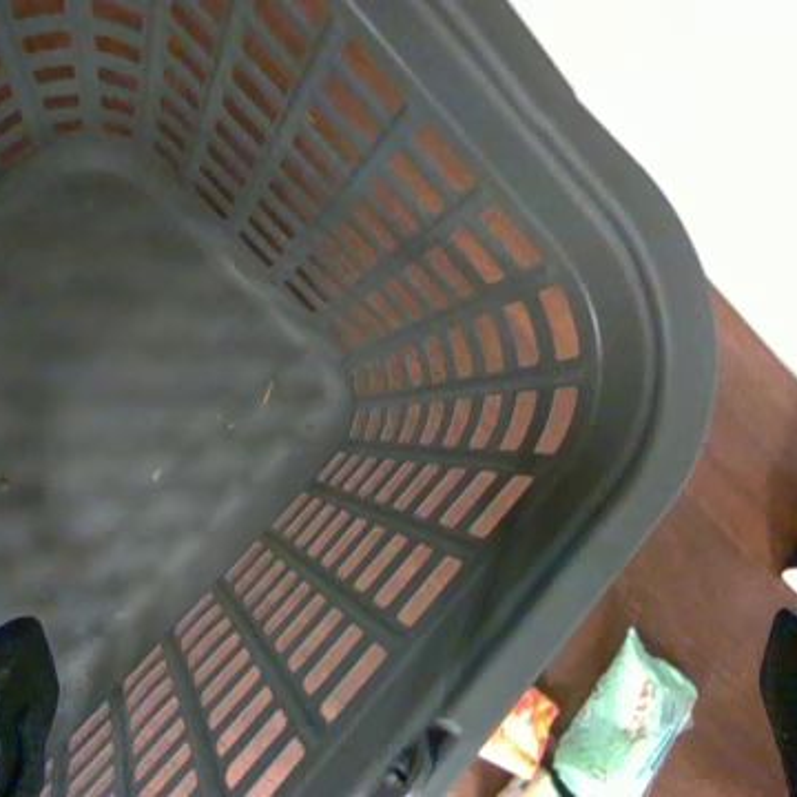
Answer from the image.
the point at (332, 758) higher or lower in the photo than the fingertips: lower
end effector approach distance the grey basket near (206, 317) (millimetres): 325
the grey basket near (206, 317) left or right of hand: left
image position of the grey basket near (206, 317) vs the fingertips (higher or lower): higher
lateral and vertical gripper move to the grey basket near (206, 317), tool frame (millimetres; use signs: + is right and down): -121, 68
